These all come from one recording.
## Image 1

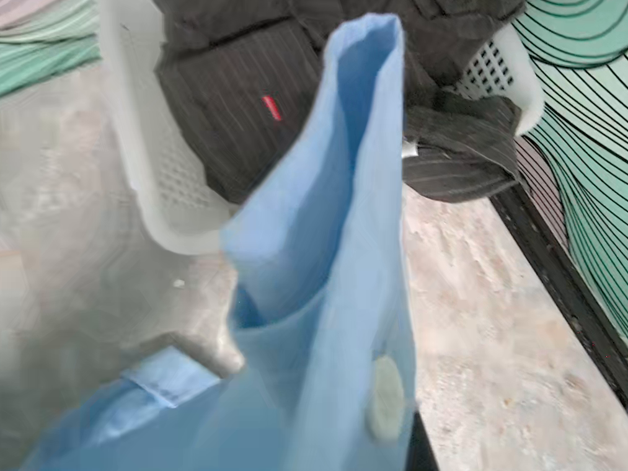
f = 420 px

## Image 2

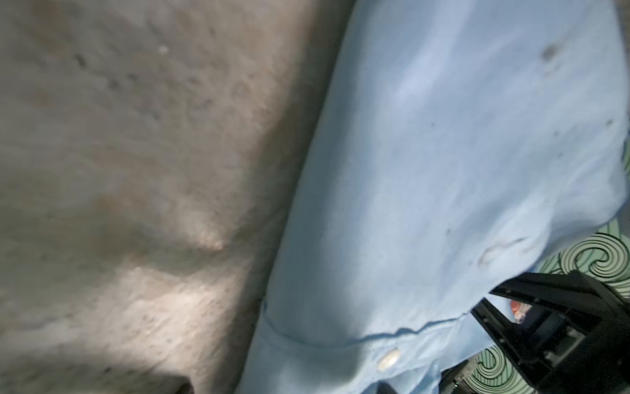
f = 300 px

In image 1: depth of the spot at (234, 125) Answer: 15.6 in
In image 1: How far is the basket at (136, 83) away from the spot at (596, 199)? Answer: 17.4 in
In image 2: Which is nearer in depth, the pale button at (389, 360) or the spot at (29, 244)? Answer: The spot at (29, 244)
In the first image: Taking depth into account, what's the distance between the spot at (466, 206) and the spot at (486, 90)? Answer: 4.6 in
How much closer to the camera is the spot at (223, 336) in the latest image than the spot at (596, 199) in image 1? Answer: 11.9 in
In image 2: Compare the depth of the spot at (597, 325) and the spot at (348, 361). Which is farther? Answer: The spot at (597, 325)
